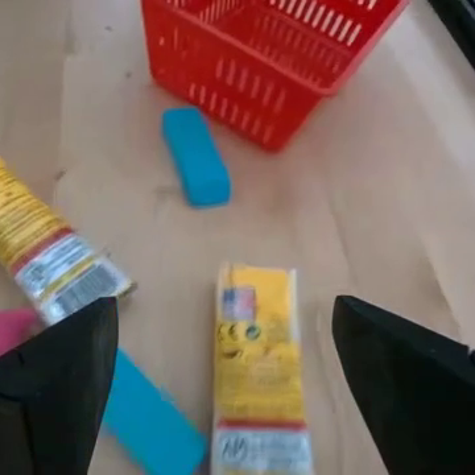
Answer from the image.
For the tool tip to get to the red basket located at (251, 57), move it 2.0 cm to the right, 6.5 cm up and 11.3 cm forward.
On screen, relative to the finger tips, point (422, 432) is lower.
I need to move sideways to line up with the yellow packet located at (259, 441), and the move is 1.4 cm to the right.
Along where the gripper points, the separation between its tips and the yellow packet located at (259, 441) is 1.2 cm.
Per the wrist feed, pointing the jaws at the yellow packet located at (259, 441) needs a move down.
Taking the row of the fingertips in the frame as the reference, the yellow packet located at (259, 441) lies below it.
